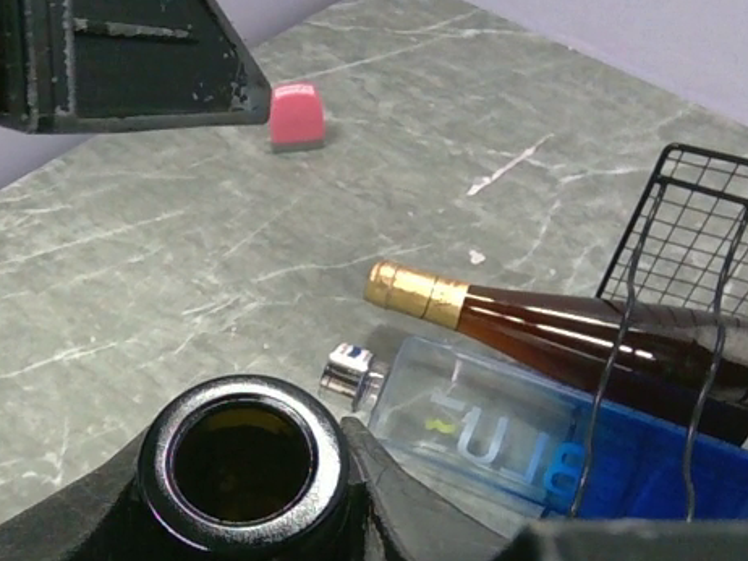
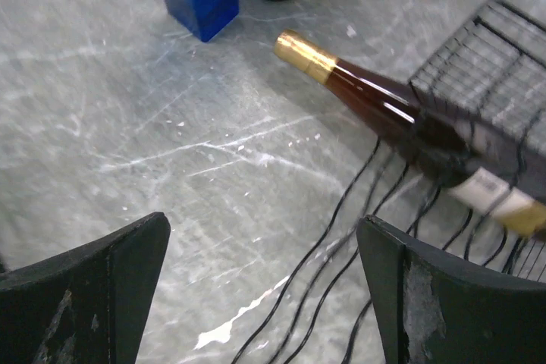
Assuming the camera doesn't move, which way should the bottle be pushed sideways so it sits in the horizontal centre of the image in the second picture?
Left

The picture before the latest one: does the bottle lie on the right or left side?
Right

